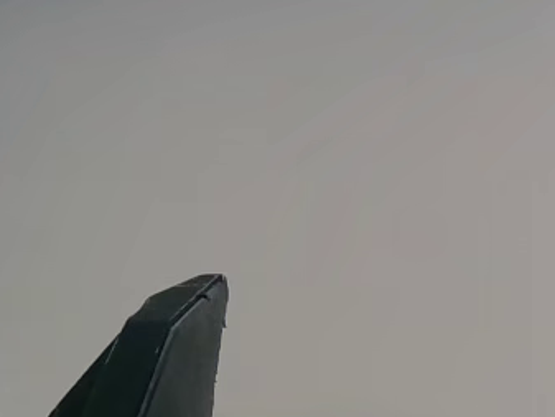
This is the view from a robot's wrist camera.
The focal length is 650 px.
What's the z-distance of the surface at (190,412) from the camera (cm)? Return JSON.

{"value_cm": 10.0}

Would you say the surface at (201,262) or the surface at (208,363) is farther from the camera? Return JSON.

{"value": "surface at (201,262)"}

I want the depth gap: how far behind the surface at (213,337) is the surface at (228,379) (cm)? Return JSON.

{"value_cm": 11.5}

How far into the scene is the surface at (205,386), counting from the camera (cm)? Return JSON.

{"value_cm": 10.9}

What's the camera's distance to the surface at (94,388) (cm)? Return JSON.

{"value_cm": 8.7}

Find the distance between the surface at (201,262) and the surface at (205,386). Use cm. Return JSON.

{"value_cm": 17.6}

